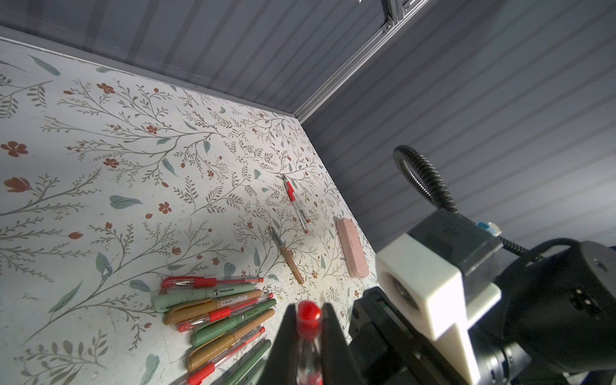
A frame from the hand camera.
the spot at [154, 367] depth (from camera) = 21.8 centimetres
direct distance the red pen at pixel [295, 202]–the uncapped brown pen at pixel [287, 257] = 16.0 centimetres
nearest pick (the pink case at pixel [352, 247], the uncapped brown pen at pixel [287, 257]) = The uncapped brown pen
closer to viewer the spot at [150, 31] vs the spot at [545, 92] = The spot at [150, 31]
